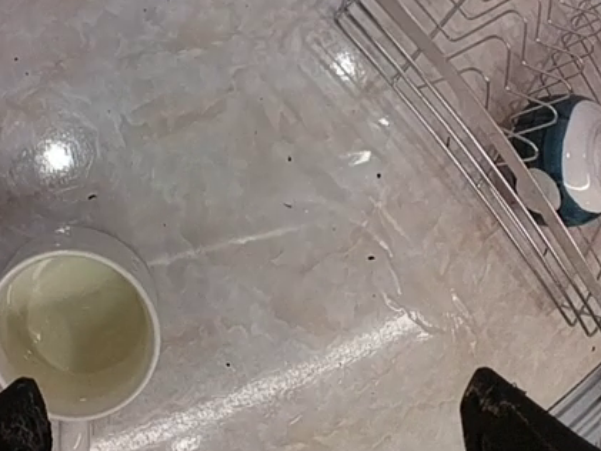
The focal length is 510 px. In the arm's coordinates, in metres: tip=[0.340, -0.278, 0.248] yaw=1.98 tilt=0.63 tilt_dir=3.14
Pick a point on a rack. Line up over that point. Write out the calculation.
Rack: pixel (497, 6)
Going straight down, the gripper lands at: (151, 279)
Offset right in the image ≈ 0.315 m
Offset up in the image ≈ 0.223 m
Image right, in the arm's axes = (cos(yaw), sin(yaw)) = (cos(1.98), sin(1.98)) = (-0.398, 0.917)
Image up, in the arm's axes = (-sin(yaw), cos(yaw)) = (-0.917, -0.398)
Move = offset right · image right + offset up · image up = 0.315 · (-0.398, 0.917) + 0.223 · (-0.917, -0.398) = (-0.330, 0.200) m
Goal = tip + move = (0.340, -0.278) + (-0.330, 0.200) = (0.010, -0.078) m
Distance to move = √((-0.330)² + 0.200²) = 0.386 m
Lined up before the move (within 0.02 m)? 0.386 ≥ 0.02, so no
